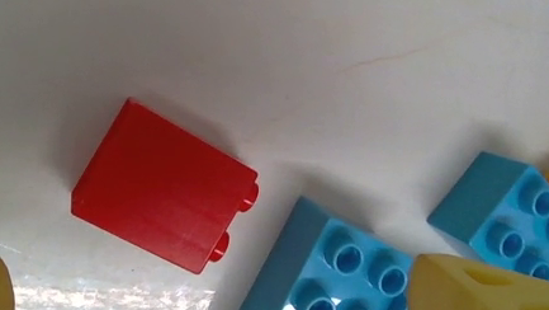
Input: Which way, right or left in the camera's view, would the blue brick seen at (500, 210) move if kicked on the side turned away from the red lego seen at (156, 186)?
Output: left
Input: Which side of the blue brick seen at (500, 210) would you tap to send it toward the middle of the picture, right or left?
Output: right
